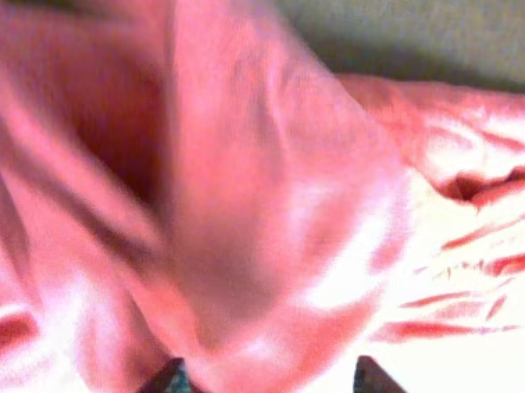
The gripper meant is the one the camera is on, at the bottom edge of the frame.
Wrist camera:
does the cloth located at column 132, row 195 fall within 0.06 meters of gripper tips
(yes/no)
No.
